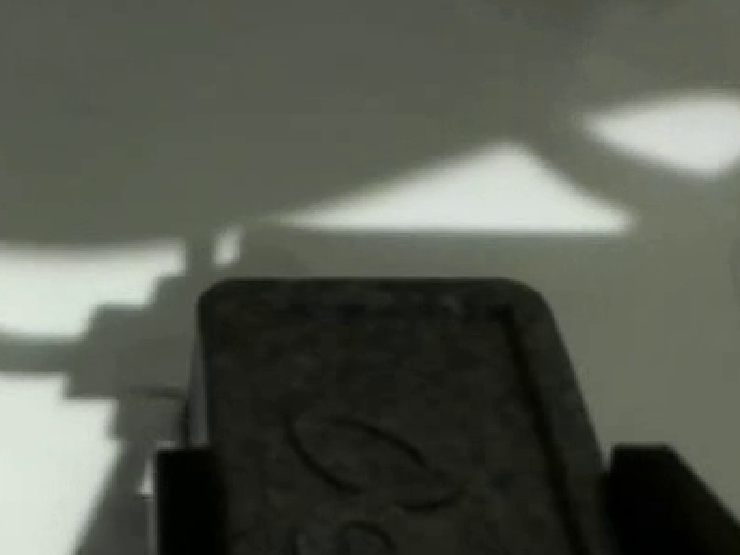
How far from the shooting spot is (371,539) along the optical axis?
0.514ft

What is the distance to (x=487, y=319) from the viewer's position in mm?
186

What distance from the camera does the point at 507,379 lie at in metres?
0.178

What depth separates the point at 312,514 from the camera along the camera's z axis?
15.7cm

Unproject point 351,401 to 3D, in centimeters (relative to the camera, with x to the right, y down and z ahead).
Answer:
(-0.3, 1.6, 17.2)

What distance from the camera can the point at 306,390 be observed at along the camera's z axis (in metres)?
0.172

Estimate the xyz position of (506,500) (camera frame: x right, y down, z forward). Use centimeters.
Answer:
(1.6, 2.6, 16.3)

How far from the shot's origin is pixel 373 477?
16.3 centimetres

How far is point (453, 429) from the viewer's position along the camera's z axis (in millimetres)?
171

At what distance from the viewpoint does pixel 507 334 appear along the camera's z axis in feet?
0.605

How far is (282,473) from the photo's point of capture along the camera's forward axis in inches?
6.36
